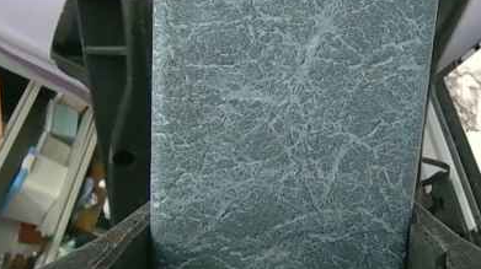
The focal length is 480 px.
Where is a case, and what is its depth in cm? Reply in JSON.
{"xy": [302, 95], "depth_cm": 10.9}
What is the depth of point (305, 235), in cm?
11.5
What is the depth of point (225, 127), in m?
0.108
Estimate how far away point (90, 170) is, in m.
2.258
